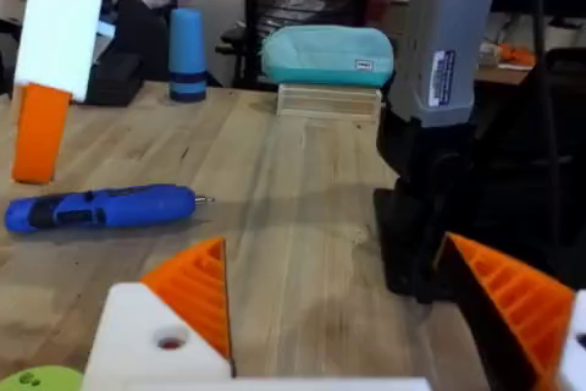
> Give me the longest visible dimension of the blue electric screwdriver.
I make the blue electric screwdriver about 0.23 m.
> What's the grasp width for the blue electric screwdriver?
I'd say 0.04 m.
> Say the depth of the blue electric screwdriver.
It's roughly 0.49 m from the lens.
